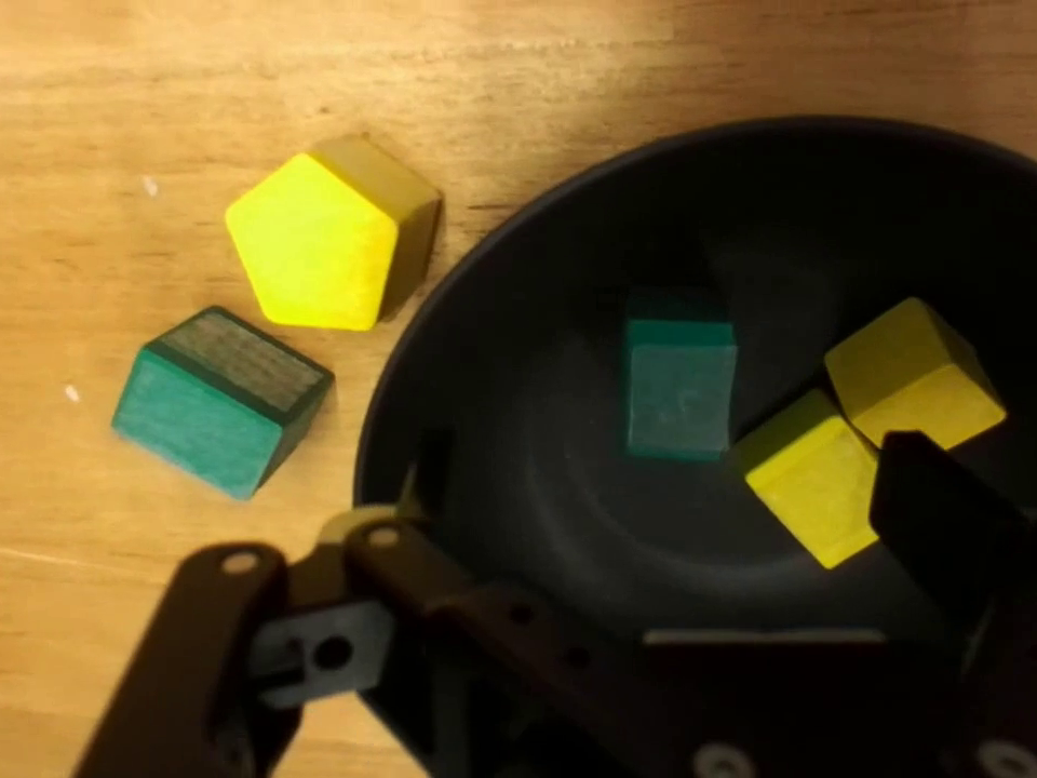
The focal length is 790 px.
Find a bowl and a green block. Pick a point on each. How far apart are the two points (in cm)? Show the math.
Bowl: at (829, 214), depth ≈ 17.4 cm
Green block: at (224, 392), depth ≈ 19.4 cm
Gap across the image ≈ 14.6 cm
Depth gap = 19.4 − 17.4 = 2.0 cm
Total distance = √(gap across the image² + depth gap²) = √(14.6² + 2.0²) = 14.7 cm
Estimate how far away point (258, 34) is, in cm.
19.6
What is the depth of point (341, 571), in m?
0.113
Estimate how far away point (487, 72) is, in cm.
19.2
